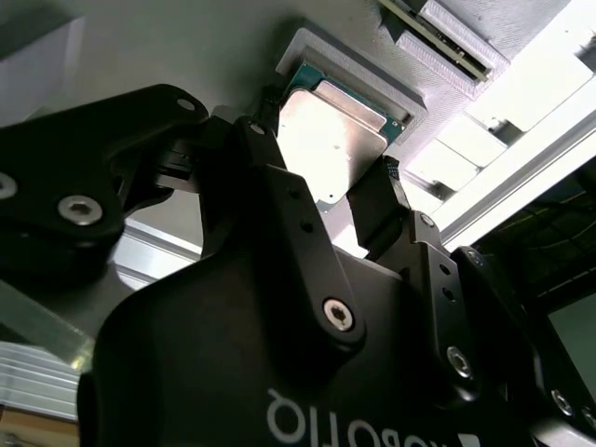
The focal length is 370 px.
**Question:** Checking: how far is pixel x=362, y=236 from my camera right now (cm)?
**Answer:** The depth is 15 centimeters.

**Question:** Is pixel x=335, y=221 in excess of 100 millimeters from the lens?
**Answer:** yes

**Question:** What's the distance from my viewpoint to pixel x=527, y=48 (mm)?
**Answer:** Looks like 142 millimeters.

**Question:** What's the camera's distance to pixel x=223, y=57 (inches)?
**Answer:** About 5 inches from the camera.

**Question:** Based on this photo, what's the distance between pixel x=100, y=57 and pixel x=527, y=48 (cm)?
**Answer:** Straight line: 17 centimeters.

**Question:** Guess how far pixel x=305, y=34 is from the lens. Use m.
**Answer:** Looks like 0.13 meters.

